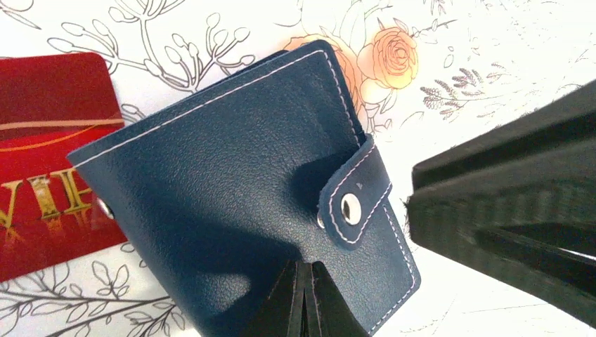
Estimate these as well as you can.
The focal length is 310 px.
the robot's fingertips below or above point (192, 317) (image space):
above
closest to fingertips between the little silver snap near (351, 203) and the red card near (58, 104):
little silver snap
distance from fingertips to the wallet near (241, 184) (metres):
0.04
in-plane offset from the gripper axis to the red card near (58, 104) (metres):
0.07 left and 0.05 up
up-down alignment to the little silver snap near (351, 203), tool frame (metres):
0.02 up
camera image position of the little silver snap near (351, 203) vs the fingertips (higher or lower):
higher
